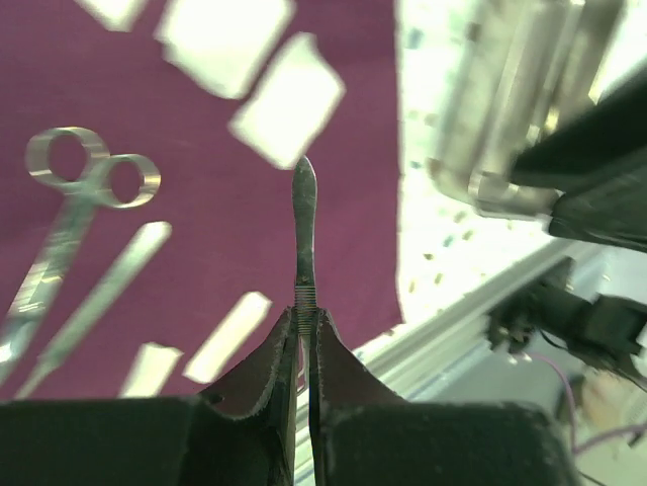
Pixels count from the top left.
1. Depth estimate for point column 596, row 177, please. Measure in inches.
I'd estimate 5 inches.
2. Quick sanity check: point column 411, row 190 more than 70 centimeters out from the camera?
No
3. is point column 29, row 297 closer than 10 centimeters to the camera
No
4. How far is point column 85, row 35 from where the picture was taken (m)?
0.17 meters or so.
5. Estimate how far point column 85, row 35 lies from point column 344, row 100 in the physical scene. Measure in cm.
Close to 15 centimeters.
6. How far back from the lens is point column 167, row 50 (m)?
0.19 meters or so.
